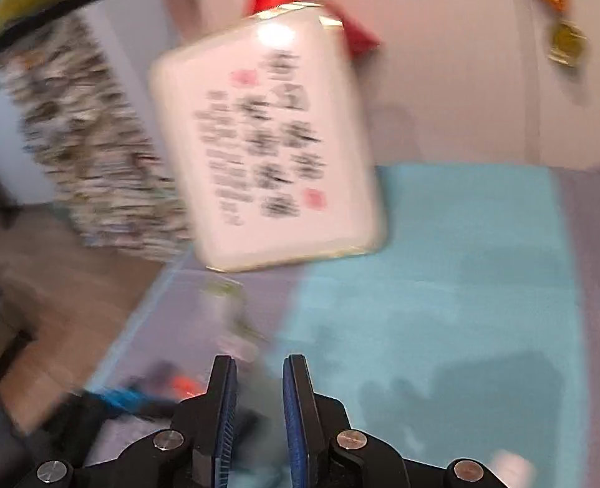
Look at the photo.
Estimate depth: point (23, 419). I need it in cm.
It's 96cm away.
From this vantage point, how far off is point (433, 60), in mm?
That's 512mm.
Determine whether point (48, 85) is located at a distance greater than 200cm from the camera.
No.
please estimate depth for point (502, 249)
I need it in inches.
13in, roughly.
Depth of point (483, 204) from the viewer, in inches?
Somewhere near 14in.
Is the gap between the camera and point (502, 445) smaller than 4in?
No.
